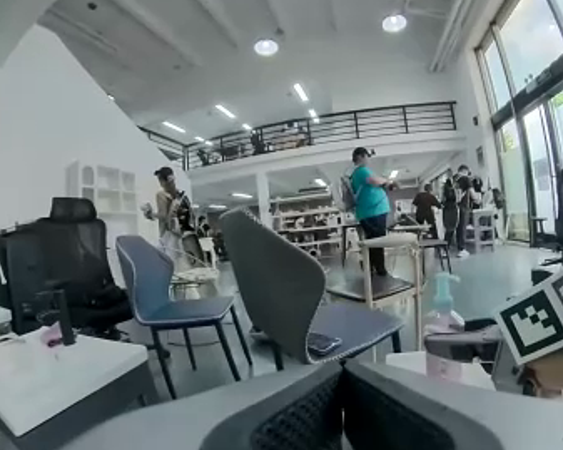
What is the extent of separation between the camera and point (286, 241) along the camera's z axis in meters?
0.56

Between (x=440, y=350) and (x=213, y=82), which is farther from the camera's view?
(x=213, y=82)

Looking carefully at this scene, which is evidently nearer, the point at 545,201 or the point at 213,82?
the point at 545,201

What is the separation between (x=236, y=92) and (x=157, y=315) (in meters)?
6.27

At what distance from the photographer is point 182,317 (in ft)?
3.54

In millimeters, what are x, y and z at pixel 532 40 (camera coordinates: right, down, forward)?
(3531, -2908, 2131)

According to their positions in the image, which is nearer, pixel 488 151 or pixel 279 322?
pixel 279 322

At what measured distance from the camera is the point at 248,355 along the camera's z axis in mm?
1349

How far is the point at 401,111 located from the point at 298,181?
3.14 m

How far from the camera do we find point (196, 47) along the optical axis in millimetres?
5571

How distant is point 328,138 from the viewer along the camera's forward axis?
5857 millimetres

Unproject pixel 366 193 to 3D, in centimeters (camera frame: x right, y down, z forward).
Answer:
(84.6, -32.9, 242.6)

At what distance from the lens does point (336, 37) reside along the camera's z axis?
5.25 m

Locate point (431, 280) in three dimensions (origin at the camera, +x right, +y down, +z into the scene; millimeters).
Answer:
(1600, 596, 2354)

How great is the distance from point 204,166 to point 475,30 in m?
6.75

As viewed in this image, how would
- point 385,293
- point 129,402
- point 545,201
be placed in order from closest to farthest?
point 129,402
point 385,293
point 545,201

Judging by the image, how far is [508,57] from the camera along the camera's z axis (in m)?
2.83

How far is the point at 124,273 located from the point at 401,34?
6.82 meters

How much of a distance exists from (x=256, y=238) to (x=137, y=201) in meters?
3.72

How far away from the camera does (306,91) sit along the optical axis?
5931 mm

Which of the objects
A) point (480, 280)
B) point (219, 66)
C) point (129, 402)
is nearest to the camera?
point (129, 402)

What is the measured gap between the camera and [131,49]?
4923 millimetres

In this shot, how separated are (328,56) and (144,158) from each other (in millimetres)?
4642
